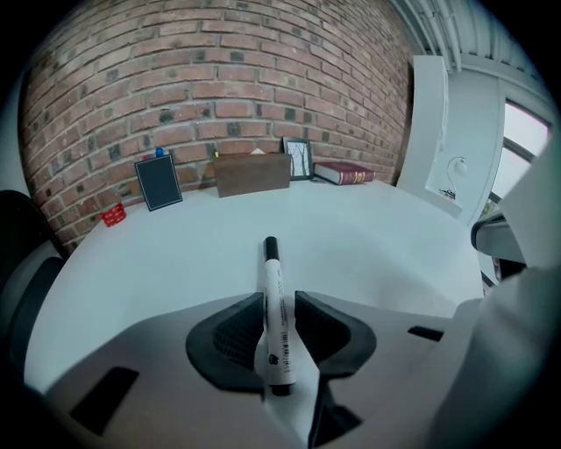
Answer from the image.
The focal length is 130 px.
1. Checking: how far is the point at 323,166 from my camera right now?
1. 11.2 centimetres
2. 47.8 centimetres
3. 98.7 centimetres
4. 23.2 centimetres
2.
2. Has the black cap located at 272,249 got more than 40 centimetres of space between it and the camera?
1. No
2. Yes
1.
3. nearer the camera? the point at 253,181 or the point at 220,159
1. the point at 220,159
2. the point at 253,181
1.
